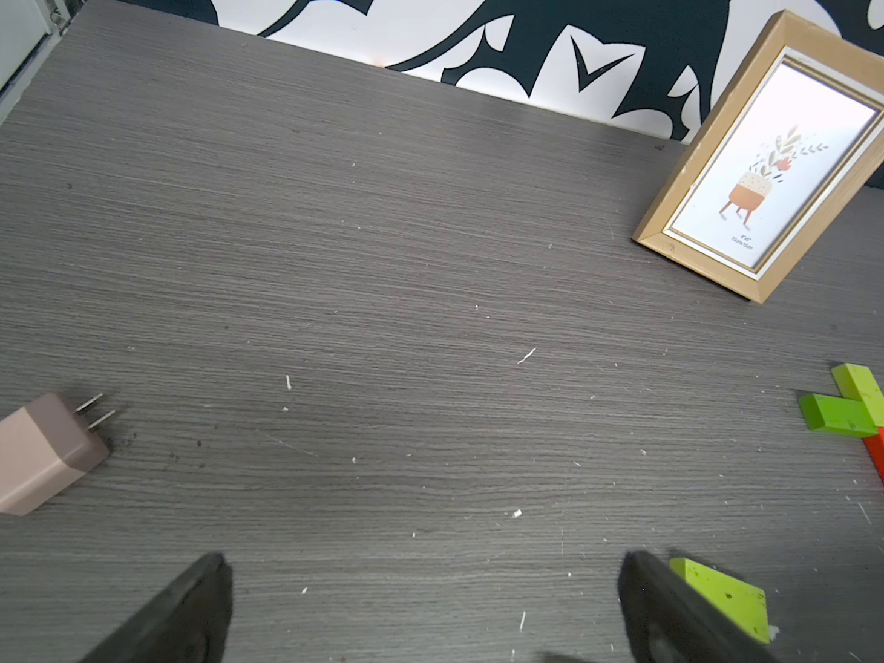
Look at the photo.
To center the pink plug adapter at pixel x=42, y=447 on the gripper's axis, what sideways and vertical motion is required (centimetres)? left 19.2 cm, down 4.7 cm
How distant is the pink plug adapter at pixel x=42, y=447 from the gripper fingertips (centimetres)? roughly 22.2 cm
